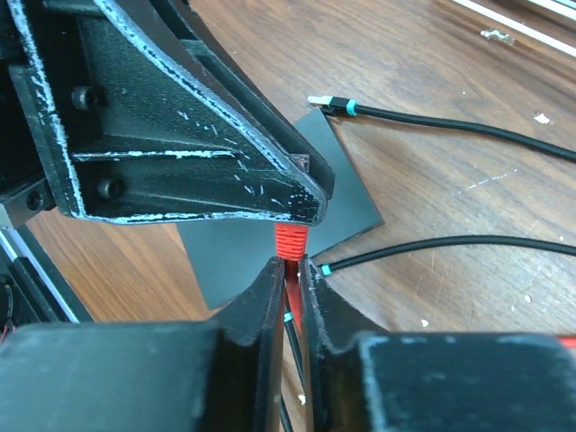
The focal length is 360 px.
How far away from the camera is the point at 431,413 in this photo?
0.097 feet

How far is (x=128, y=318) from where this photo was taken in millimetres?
359

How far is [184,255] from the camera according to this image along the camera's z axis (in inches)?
13.28

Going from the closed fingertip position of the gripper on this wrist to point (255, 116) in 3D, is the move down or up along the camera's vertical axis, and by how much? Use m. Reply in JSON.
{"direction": "up", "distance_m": 0.052}

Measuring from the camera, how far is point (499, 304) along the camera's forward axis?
9.30 inches

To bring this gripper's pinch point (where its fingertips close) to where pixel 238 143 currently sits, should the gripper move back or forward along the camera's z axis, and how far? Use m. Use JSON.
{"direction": "back", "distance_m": 0.040}

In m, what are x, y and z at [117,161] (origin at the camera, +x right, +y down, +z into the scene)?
(-0.059, -0.020, 0.117)

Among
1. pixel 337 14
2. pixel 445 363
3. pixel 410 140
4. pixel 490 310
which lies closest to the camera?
pixel 445 363

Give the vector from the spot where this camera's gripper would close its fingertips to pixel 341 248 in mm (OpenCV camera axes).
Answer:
(38, 4, 131)

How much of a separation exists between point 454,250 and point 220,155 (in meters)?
0.20

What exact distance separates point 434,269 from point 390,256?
3.2 centimetres

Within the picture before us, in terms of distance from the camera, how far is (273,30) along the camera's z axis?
0.32 metres

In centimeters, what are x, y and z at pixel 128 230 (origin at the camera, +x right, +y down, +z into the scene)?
(-17.4, 1.0, 36.7)

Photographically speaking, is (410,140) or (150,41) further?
(410,140)

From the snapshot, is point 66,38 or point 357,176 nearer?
point 66,38

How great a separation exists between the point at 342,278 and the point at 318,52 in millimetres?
191

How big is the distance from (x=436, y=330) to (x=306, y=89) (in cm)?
21.7

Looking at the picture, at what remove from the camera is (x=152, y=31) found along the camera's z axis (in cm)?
9.0

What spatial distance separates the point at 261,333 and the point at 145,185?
7.5 centimetres

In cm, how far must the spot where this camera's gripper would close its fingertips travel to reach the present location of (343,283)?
13.7

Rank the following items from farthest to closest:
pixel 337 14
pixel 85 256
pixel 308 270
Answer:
pixel 85 256, pixel 337 14, pixel 308 270

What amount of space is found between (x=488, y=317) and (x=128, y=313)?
0.33m

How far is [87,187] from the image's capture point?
11.1cm

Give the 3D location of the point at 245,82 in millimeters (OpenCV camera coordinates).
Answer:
(-16, -46, 116)

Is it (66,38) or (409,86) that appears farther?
(409,86)

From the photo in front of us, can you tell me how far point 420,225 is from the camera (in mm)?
259

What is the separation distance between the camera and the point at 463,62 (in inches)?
10.09
